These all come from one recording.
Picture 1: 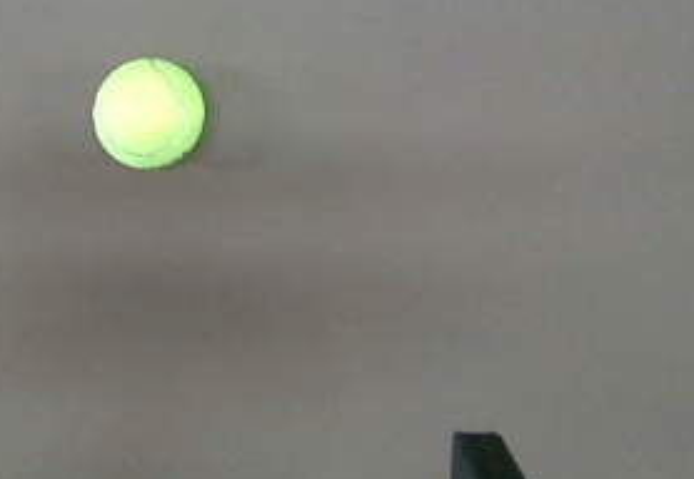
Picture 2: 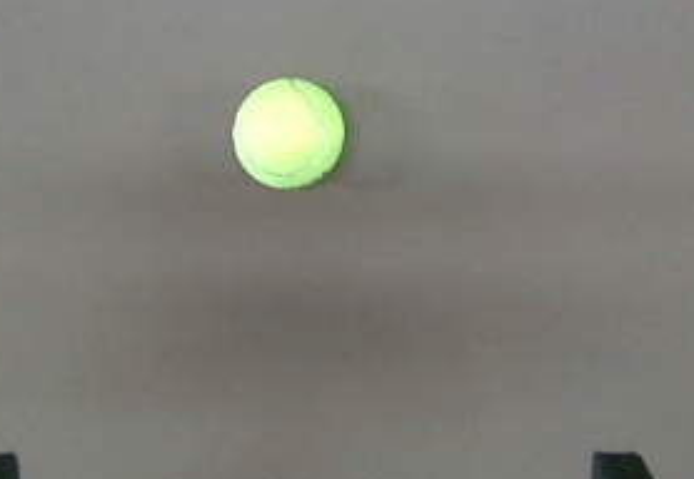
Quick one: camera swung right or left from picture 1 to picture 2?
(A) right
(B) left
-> B
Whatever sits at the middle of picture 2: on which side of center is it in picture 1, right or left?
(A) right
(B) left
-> B
